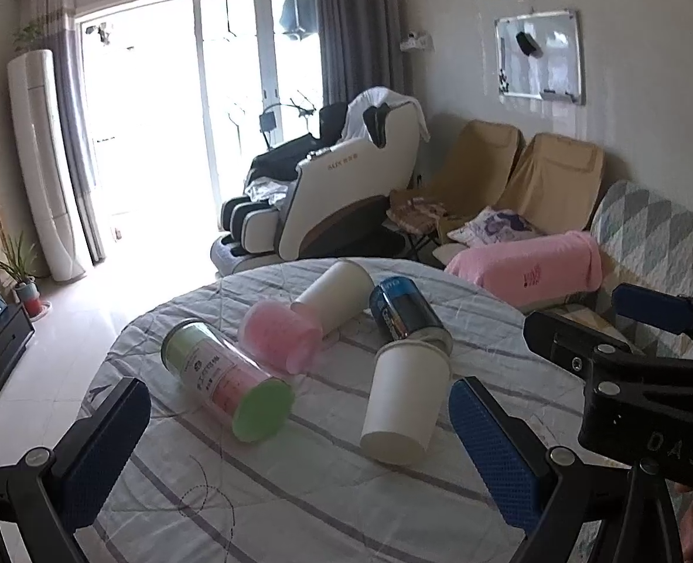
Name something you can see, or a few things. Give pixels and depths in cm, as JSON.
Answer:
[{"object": "pink cup", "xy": [282, 333], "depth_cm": 35.5}, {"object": "white paper cup", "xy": [402, 400], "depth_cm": 26.4}, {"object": "blue metal cup", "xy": [408, 311], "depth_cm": 37.3}, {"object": "green lid", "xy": [263, 410], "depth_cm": 28.1}, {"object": "striped cloth", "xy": [306, 523], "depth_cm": 21.9}]

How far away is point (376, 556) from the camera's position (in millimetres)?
195

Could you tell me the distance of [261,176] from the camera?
222.1cm

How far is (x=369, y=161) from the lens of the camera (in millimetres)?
1915

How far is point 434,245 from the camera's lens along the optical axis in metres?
1.794

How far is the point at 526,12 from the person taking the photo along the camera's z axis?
1.257 metres

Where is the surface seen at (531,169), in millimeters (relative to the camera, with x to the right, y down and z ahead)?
(902, -525, 1515)

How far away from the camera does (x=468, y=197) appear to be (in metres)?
1.926

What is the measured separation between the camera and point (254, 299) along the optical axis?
1.637 ft

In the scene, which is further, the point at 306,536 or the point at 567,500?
the point at 306,536

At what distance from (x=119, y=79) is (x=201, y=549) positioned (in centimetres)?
332.0

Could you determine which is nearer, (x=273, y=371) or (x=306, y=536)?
(x=306, y=536)

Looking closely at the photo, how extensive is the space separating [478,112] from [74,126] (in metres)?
2.783

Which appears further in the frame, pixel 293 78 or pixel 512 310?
pixel 293 78

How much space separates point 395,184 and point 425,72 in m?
1.050

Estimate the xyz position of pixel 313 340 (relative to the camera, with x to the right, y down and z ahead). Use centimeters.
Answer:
(-3.4, 6.1, 37.3)

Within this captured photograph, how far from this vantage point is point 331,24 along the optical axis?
2.222 meters

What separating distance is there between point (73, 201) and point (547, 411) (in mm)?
2862
